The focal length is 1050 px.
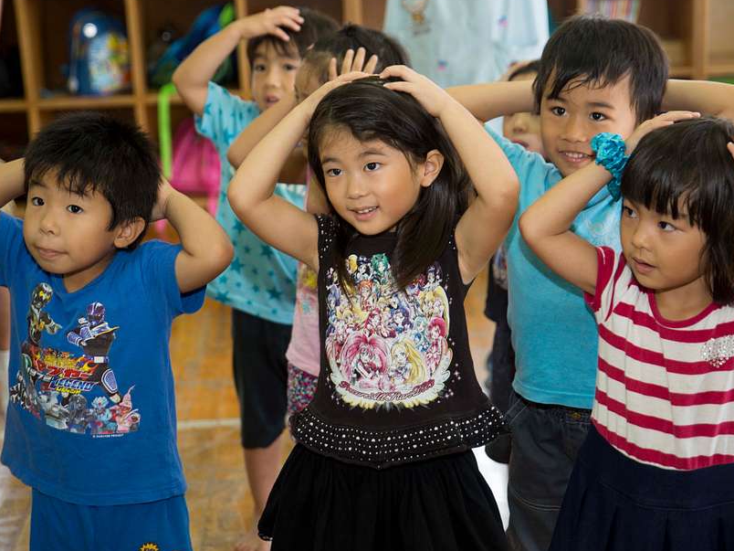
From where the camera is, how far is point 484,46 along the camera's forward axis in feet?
11.5

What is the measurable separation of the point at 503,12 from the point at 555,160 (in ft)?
5.94

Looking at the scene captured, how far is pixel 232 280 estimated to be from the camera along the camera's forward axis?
2.36 m

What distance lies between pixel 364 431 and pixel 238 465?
139 cm

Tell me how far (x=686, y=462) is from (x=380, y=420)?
18.2 inches

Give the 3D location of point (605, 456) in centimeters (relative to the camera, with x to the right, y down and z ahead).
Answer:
(37, 28, 163)

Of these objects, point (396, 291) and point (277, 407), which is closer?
point (396, 291)

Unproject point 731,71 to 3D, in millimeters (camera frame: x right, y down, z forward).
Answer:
(1772, -989, 5063)

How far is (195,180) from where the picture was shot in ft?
16.8

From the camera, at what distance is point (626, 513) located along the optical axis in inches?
62.6

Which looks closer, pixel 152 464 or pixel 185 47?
pixel 152 464

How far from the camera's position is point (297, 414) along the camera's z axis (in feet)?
5.79

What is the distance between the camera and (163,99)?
5.05 meters

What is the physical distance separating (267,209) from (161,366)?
0.32 m

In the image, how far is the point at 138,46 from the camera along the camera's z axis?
5109 millimetres

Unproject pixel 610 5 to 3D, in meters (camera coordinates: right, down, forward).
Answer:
(1.21, -1.34, 5.18)

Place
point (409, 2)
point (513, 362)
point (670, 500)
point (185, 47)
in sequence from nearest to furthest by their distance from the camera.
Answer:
point (670, 500), point (513, 362), point (409, 2), point (185, 47)

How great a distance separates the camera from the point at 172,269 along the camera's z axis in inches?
69.1

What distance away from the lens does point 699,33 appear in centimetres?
497

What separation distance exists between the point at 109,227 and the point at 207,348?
2.20m

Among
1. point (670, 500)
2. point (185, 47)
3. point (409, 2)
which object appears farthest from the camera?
point (185, 47)

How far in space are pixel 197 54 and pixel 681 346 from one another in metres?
1.37

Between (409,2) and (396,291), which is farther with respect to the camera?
(409,2)
